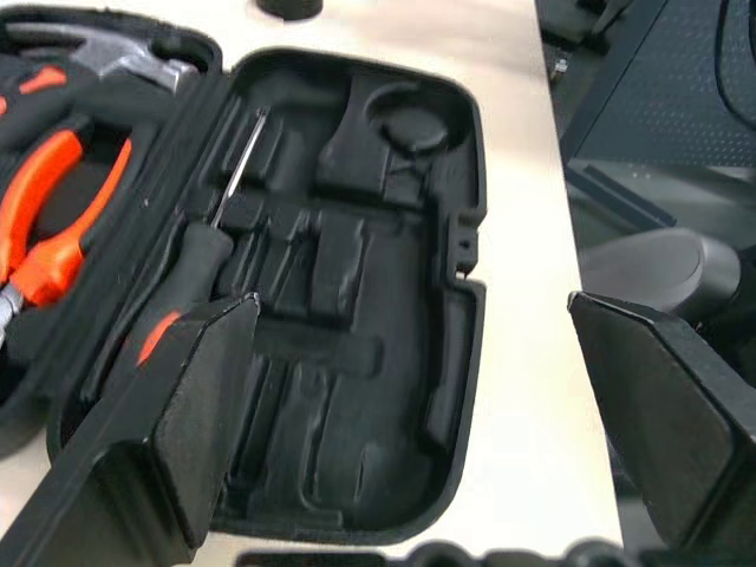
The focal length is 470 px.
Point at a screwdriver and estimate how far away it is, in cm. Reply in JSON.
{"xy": [184, 288], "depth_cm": 18.0}
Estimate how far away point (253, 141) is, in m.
0.234
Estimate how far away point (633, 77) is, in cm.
96.8
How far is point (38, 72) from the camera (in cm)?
23.6
